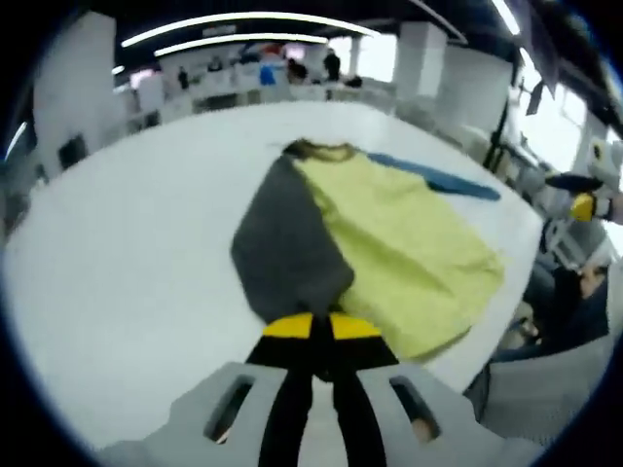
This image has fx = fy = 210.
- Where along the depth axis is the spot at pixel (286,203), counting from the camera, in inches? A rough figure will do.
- 11 inches.
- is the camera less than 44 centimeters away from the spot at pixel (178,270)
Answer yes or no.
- Yes.
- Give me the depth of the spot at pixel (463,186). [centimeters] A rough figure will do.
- 42 centimeters.
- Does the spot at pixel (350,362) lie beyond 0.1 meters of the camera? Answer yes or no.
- No.
